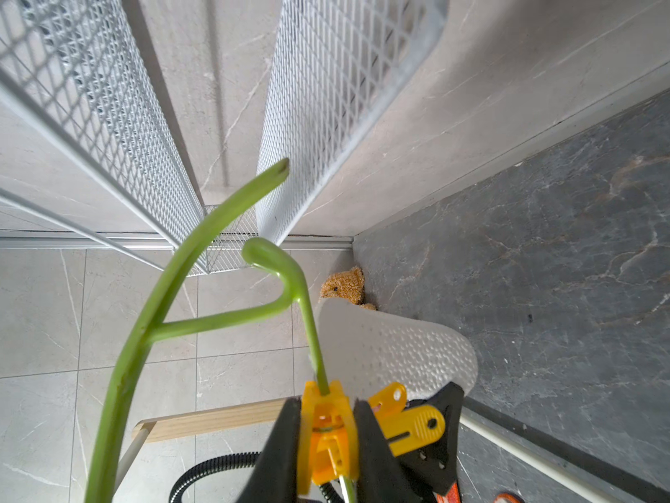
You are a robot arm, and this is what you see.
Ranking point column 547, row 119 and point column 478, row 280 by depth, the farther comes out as point column 478, row 280.
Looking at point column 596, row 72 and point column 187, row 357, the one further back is point column 187, row 357.
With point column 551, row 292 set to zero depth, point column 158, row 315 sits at -216 millimeters.
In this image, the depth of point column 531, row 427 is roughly 332 millimeters.
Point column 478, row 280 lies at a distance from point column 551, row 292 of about 98 millimeters.
